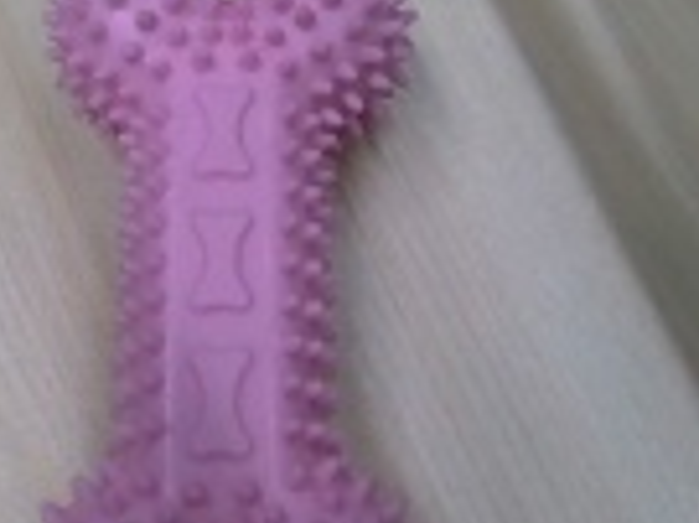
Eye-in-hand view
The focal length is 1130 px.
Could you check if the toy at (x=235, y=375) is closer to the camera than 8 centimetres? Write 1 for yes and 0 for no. 0
